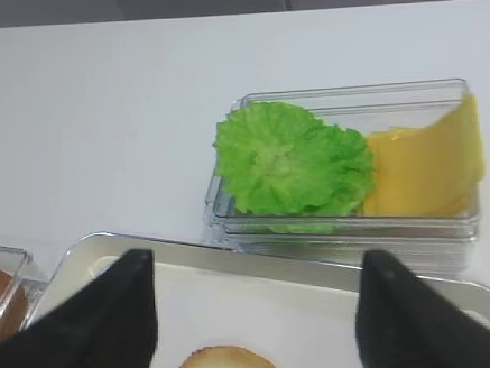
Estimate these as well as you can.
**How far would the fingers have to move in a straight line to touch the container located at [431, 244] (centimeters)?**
~29.7 centimeters

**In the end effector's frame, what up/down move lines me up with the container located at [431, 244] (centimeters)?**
12.1 centimeters down

